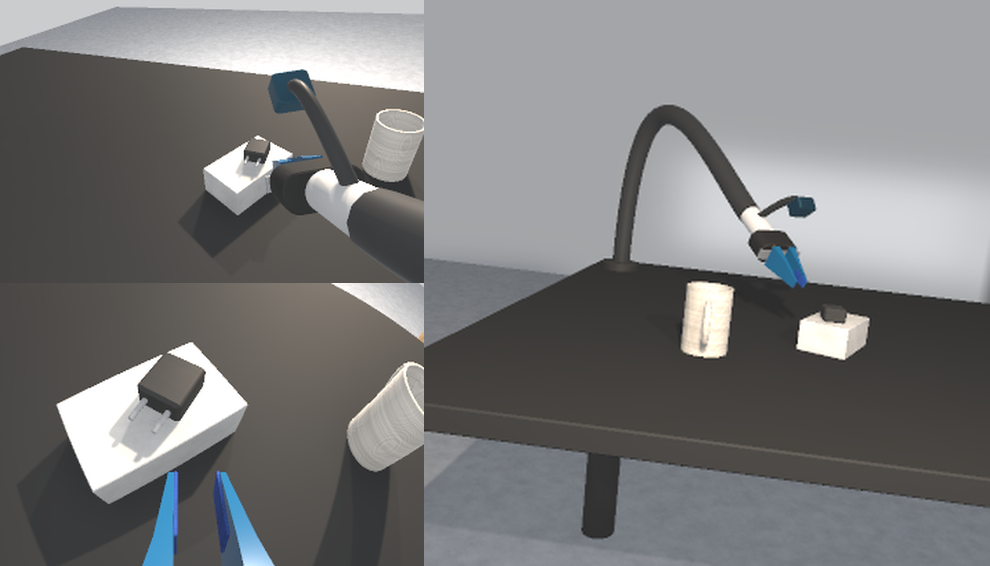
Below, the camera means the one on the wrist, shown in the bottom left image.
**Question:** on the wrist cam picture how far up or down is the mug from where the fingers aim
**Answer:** Jog 0.3 cm up.

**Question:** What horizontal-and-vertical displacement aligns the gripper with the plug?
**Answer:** I'd say 1.4 cm to the left and 1.5 cm up.

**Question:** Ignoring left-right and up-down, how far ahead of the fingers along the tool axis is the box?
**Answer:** Close to 5.3 cm.

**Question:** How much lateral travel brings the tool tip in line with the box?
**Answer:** Best guess: 3.9 cm to the left.

